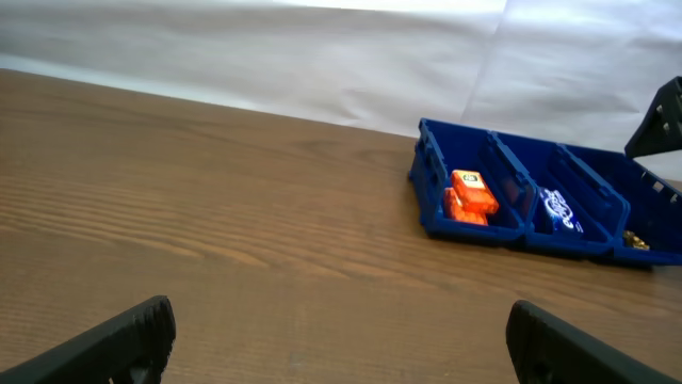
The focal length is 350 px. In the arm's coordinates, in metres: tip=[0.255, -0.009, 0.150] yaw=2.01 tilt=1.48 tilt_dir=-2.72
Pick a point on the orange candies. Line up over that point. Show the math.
Orange candies: at (470, 197)
Where the gripper would land: below the image
Gap right in the image ≈ 0.157 m
Gap up in the image ≈ 0.269 m
Image right, in the arm's axes = (cos(yaw), sin(yaw)) = (cos(2.01), sin(2.01)) = (-0.425, 0.905)
Image up, in the arm's axes = (-sin(yaw), cos(yaw)) = (-0.905, -0.425)
Move = gap right × image right + gap up × image up = 0.157 × (-0.425, 0.905) + 0.269 × (-0.905, -0.425) = (-0.310, 0.028) m
Goal = tip + move = (0.255, -0.009) + (-0.310, 0.028) = (-0.055, 0.019) m
Length of the move = √((-0.310)² + 0.028²) = 0.311 m
Lined up to begin with (within 0.02 m)? 0.311 ≥ 0.02, so no
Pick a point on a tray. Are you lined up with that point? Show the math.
Tray: at (458, 224)
Where the gripper would land: below the image
Gap right in the image ≈ 0.141 m
Gap up in the image ≈ 0.233 m
Image right, in the arm's axes = (cos(yaw), sin(yaw)) = (cos(2.01), sin(2.01)) = (-0.425, 0.905)
Image up, in the arm's axes = (-sin(yaw), cos(yaw)) = (-0.905, -0.425)
Move = gap right × image right + gap up × image up = 0.141 × (-0.425, 0.905) + 0.233 × (-0.905, -0.425) = (-0.271, 0.029) m
Goal = tip + move = (0.255, -0.009) + (-0.271, 0.029) = (-0.016, 0.020) m
Length of the move = √((-0.271)² + 0.029²) = 0.273 m
Lined up (within 0.02 m)? 0.273 ≥ 0.02, so no
